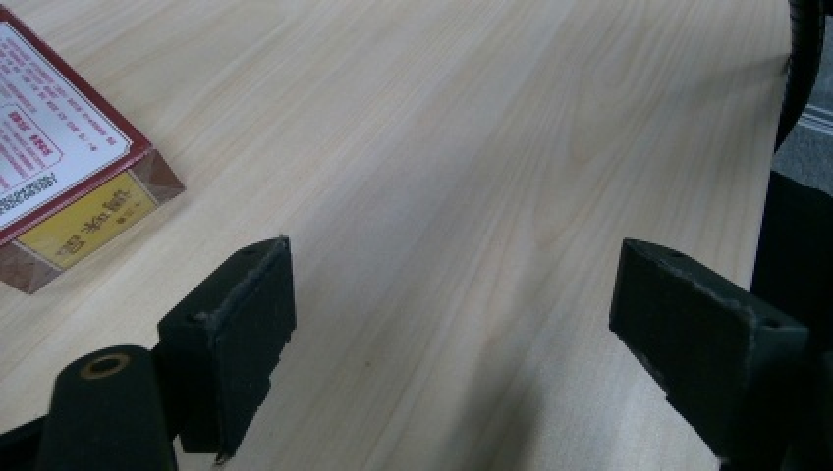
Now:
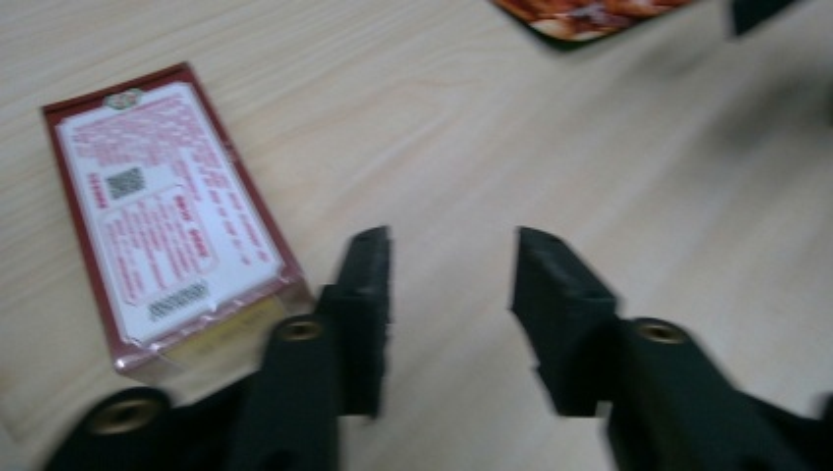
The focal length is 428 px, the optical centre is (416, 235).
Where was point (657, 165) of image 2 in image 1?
[490, 20]
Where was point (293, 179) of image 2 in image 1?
[148, 98]
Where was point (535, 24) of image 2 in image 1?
out of view
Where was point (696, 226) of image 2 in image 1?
[531, 58]
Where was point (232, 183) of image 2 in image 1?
[67, 91]
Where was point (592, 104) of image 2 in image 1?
out of view
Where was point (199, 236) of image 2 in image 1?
[40, 139]
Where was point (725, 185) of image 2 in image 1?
[552, 23]
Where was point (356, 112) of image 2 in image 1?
[203, 33]
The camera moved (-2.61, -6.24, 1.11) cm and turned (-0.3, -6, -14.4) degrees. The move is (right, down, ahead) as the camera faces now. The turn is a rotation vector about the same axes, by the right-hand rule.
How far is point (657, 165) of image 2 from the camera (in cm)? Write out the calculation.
Match in image 1: (490, 20)
Lens distortion: small
Without the rotation = (490, 20) rotated by (0.3, 6, 14.4) degrees = (591, 42)
Parallax in y = 42 − 165 = -123 px
Pixels from centre = 42 − 235 = -193 px
Depth = (focal length × move down − pixels from centre × move ahead) / parallax = (428 × (-6.24) − (-193) × 1.11) / (-123) = (-2670.72 − (-214.23)) / (-123) = -2456.49 / (-123) = 20.0 cm
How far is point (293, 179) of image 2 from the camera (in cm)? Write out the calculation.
Match in image 1: (148, 98)
Lens distortion: small
Without the rotation = (148, 98) rotated by (0.3, 6, 14.4) degrees = (245, 49)
Parallax in y = 49 − 179 = -130 px
Pixels from centre = 49 − 235 = -186 px
Depth = (focal length × move down − pixels from centre × move ahead) / parallax = (428 × (-6.24) − (-186) × 1.11) / (-130) = (-2670.72 − (-206.46)) / (-130) = -2464.26 / (-130) = 19.0 cm
